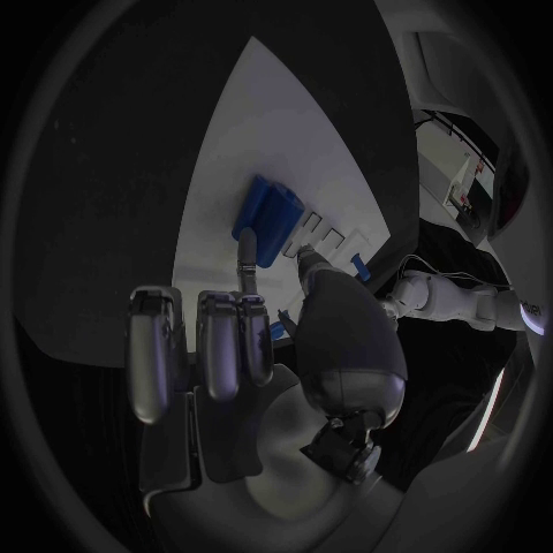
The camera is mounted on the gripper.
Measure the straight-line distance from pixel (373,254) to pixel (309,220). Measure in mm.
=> 259 millimeters.
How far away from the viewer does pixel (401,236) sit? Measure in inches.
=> 13.6 inches.
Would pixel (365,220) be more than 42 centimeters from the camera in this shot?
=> No.
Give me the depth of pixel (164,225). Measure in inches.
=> 4.6 inches.
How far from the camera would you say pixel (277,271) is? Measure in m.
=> 0.222 meters.
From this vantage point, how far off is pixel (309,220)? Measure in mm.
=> 164 millimeters.
